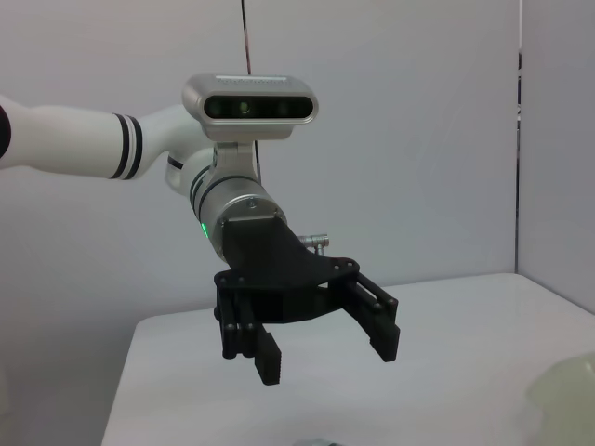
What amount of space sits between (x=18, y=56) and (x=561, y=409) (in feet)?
2.392

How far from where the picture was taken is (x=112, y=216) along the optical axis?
0.799 metres

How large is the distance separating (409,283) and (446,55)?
13.88 inches

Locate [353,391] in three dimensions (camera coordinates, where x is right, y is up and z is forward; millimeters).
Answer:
(52, -175, 591)

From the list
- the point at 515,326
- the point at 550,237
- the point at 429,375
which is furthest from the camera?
the point at 550,237

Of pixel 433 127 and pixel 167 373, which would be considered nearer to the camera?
pixel 167 373

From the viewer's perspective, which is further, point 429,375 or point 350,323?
point 350,323

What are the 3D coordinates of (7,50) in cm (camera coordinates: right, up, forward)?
(-37.5, 22.1, 72.0)

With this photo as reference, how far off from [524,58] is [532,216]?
236 mm

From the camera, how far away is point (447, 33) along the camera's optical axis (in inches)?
32.19

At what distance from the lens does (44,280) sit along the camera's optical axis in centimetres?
80.5

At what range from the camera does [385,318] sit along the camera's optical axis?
1.112 ft

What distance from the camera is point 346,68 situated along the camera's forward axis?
0.808m

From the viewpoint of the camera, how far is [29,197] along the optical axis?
0.774 meters

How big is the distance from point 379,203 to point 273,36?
289 millimetres

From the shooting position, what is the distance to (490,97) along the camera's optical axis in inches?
33.43

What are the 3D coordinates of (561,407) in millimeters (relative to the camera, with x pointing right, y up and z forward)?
(213, -152, 470)

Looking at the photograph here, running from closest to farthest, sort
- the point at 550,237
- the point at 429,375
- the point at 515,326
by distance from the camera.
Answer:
the point at 429,375 < the point at 515,326 < the point at 550,237

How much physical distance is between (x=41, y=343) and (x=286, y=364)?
40.0cm

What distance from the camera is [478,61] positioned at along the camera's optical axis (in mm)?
834

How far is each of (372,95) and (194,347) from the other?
0.433 metres

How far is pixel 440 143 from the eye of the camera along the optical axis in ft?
2.807

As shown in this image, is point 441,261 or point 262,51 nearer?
point 262,51
